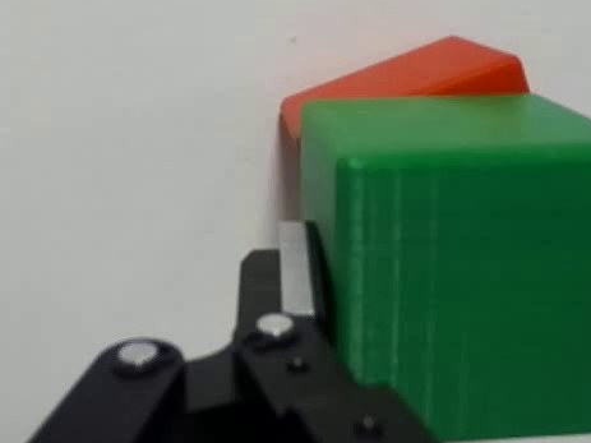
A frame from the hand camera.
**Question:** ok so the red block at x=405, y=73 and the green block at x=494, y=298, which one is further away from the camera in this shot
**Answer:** red block

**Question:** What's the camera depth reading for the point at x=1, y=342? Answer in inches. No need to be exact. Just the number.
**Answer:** 9

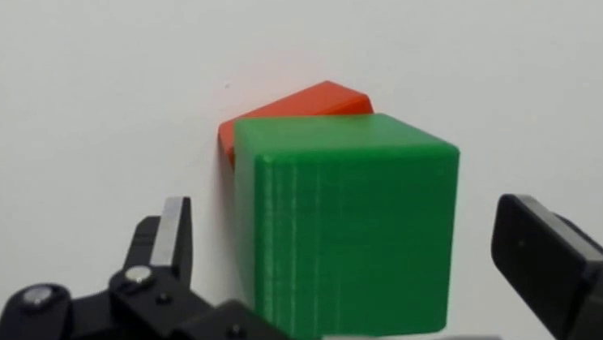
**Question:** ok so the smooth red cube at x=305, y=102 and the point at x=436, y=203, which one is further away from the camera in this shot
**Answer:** smooth red cube at x=305, y=102

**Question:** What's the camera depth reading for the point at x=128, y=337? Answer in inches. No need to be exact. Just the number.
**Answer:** 4

